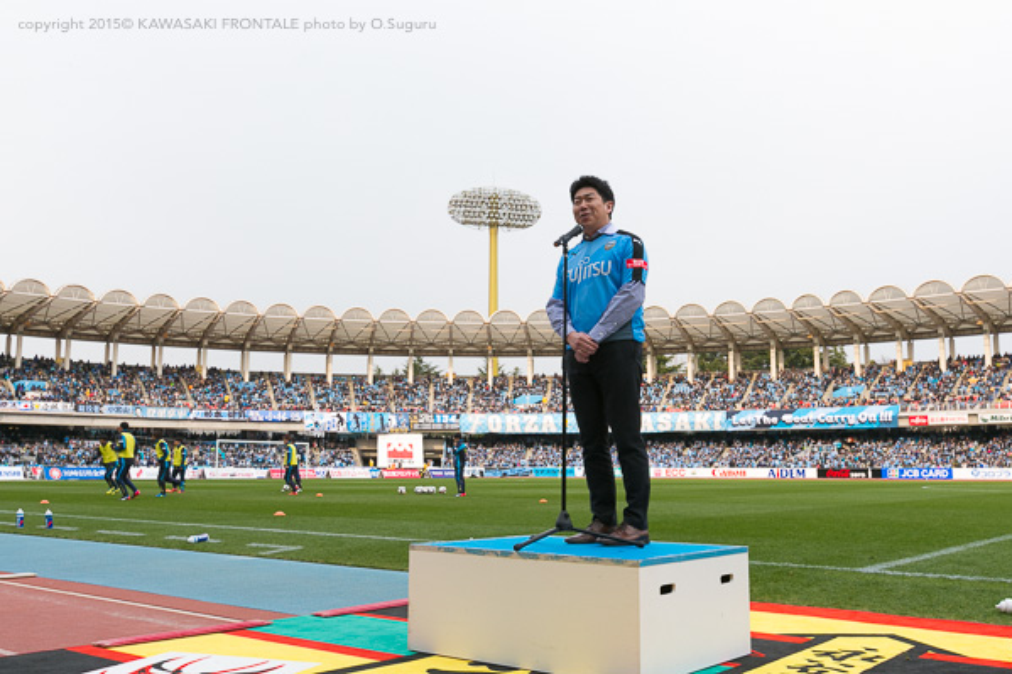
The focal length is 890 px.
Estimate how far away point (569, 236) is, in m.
5.453
